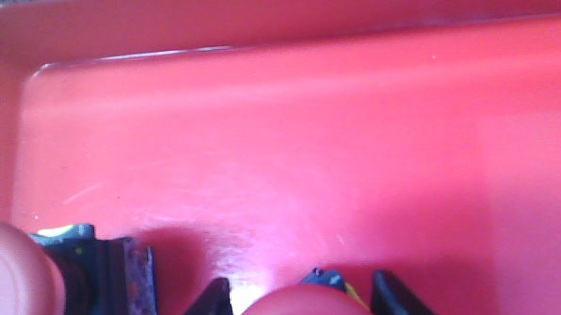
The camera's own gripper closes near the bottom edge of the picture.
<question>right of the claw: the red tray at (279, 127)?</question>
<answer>no</answer>
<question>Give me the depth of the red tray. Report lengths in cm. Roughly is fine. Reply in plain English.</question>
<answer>The camera is 18 cm from the red tray.</answer>
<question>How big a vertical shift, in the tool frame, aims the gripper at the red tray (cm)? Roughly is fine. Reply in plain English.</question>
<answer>Estimate: 3 cm up.</answer>
